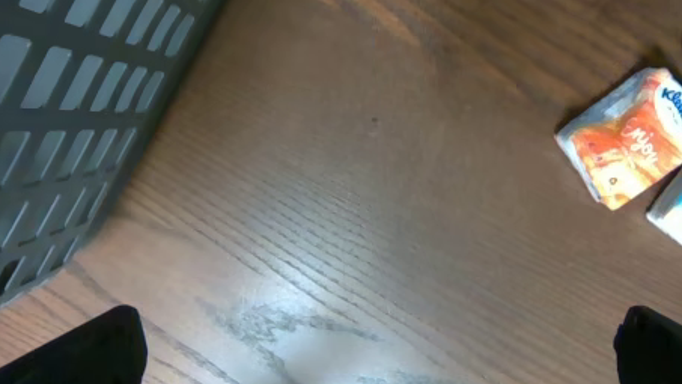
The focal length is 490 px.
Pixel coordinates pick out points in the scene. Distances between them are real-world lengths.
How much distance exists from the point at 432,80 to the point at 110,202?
0.222 meters

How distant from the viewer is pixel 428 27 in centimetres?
30.3

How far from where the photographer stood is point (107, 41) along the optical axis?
213 millimetres

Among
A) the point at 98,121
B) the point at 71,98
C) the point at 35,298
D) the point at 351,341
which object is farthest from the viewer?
the point at 35,298

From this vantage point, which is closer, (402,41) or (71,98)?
(71,98)

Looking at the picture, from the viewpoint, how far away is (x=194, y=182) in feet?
1.086

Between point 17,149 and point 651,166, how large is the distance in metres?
0.308

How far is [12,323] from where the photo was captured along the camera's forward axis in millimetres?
356

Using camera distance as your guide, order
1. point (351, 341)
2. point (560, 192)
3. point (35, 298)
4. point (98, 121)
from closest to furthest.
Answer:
1. point (98, 121)
2. point (560, 192)
3. point (351, 341)
4. point (35, 298)

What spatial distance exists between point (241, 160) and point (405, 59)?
125 mm

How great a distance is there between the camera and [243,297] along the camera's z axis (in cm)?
33.3

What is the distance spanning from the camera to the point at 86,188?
274 mm

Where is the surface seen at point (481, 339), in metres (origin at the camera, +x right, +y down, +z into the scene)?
(0.091, 0.095, 0.315)

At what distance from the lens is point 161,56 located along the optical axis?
0.877ft

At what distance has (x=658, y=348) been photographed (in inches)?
3.16

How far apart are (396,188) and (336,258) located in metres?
0.060

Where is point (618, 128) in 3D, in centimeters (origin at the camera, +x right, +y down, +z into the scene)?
(15.6, -3.5, 26.2)

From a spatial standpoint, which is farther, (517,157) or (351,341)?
(351,341)

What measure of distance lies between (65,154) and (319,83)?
149 millimetres

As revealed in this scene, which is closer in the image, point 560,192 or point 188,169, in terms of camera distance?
point 560,192

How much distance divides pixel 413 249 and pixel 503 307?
6.9 cm

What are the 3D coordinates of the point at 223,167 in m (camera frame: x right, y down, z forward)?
(-0.077, -0.016, 0.328)

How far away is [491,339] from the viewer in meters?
0.314
